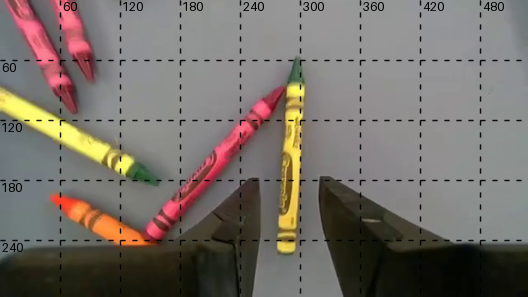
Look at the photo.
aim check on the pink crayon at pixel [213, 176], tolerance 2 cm No
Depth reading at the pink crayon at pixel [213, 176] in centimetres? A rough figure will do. Looks like 12 cm.
